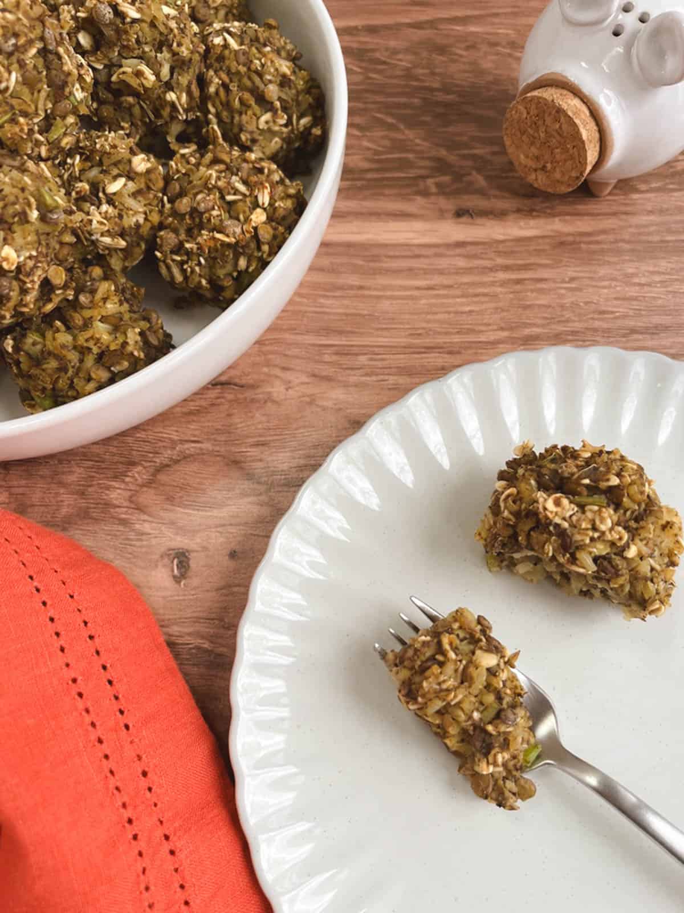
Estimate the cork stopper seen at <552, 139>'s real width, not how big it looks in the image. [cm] Probably around 2.9 cm.
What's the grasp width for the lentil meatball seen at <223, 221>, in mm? Around 40 mm, I'd say.
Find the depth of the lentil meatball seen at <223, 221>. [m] Looks like 0.348 m.
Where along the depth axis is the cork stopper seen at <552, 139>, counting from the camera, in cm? I'd estimate 37.9 cm.
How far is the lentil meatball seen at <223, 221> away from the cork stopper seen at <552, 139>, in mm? Around 98 mm.
